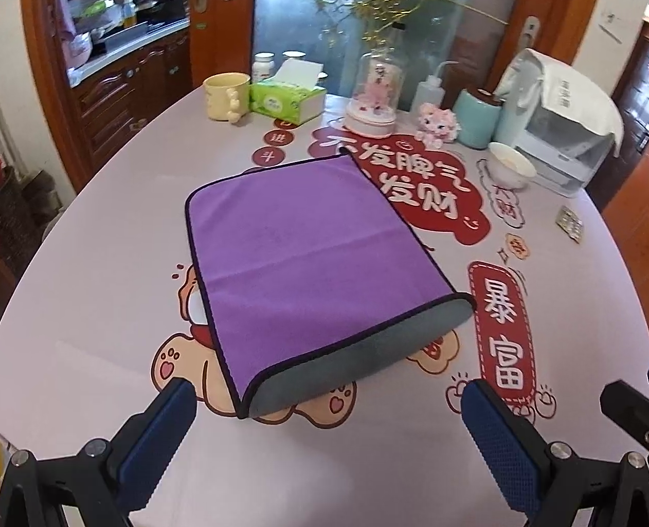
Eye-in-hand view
> Find the distance between the white bowl at [512, 164] and the camera. Give it in mm. Answer in JSON.
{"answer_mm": 559}
> Find the distance between the teal jar at [479, 118] and the camera. Give it in mm. Answer in JSON.
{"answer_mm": 596}
> Find the distance between the purple towel at [296, 257] and the camera. Give it in mm. Answer in JSON.
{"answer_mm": 382}
> Find the distance between the yellow mug at [224, 97] and the camera. Give it in mm. Answer in JSON.
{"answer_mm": 529}
